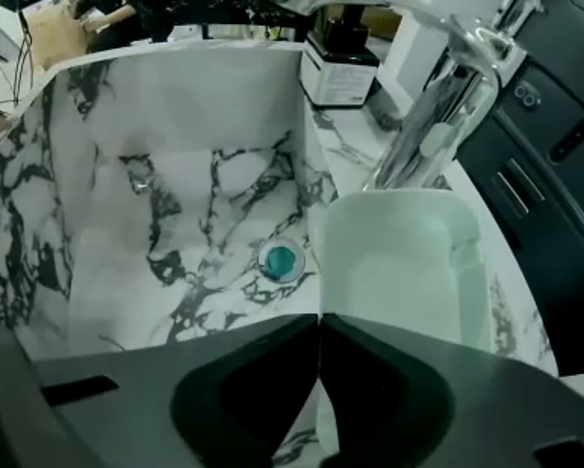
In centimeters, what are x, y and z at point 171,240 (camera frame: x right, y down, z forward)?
(-15.6, 1.1, 28.8)

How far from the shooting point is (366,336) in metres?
0.08

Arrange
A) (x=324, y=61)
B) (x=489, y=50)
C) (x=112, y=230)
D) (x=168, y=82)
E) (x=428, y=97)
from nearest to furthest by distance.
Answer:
1. (x=489, y=50)
2. (x=428, y=97)
3. (x=324, y=61)
4. (x=168, y=82)
5. (x=112, y=230)

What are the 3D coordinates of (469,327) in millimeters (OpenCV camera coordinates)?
(109, 64, 116)

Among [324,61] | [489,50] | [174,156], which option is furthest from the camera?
[174,156]

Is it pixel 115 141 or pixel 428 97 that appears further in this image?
pixel 115 141

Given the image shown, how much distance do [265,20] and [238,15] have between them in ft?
0.26

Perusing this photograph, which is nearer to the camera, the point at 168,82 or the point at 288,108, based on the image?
the point at 168,82

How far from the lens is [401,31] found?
1.392ft

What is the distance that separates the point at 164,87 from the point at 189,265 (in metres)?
0.23

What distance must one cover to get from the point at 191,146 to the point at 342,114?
0.819 ft

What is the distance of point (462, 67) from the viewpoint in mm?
69

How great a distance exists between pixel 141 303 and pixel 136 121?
24.6cm

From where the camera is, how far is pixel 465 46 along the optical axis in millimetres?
62

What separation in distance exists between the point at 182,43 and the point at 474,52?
298 millimetres

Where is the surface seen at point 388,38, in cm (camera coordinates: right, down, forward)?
(32.5, -68.9, 58.5)

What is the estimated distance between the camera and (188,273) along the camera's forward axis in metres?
0.27

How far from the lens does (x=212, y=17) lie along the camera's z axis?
18.18 inches

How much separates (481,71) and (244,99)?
28.8cm

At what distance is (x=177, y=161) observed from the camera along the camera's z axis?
34.3cm

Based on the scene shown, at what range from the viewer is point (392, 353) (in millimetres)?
69

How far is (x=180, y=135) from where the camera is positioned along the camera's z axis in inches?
12.66
